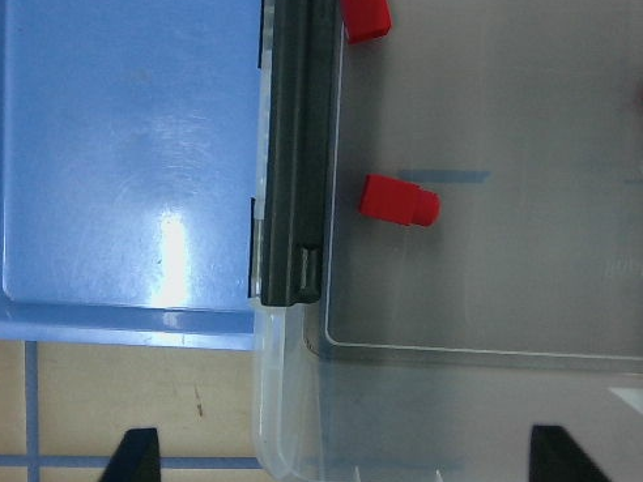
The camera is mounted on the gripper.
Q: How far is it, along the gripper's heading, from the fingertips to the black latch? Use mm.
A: 161 mm
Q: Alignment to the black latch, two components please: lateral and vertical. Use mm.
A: 15 mm to the left; 89 mm up
